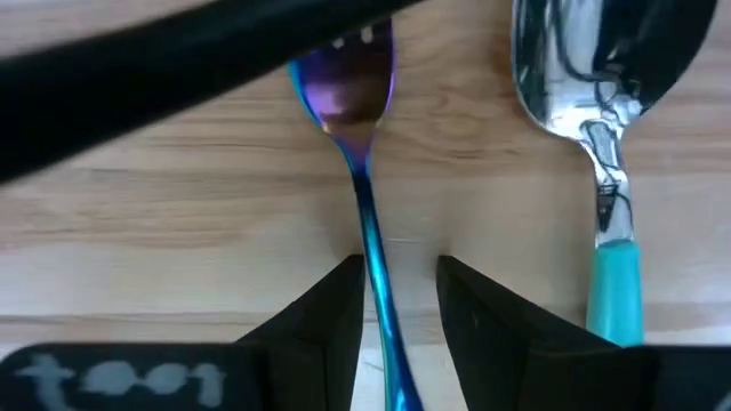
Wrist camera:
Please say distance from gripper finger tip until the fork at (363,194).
around 29 mm

